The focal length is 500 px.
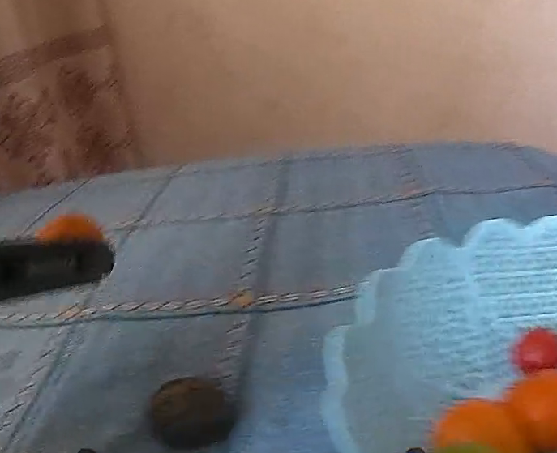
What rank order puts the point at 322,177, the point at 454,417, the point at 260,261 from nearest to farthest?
the point at 454,417
the point at 260,261
the point at 322,177

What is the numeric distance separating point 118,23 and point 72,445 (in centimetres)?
111.9

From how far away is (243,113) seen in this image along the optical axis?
119.1cm

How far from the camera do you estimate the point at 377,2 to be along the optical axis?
102.7 cm

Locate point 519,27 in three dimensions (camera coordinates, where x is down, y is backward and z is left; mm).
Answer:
(-483, -993, -546)

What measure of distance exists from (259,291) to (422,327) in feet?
0.415

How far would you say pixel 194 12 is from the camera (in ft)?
3.570

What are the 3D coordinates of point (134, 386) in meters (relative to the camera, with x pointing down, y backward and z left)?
(0.087, -0.259, 0.080)

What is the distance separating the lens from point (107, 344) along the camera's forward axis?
0.292 m

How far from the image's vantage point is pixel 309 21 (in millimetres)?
1069

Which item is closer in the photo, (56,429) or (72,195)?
(56,429)

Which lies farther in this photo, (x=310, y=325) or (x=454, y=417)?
(x=310, y=325)

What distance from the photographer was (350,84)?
3.688 ft

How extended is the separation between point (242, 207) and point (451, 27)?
849 mm

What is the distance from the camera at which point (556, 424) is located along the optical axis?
0.516 ft

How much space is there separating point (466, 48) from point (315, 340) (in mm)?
997

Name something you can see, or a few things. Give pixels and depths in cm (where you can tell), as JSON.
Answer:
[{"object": "dark brown fruit", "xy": [192, 413], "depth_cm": 21.2}, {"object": "orange", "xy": [68, 227]}, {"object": "light blue lace basket", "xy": [537, 270]}]

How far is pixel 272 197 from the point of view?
0.449 meters
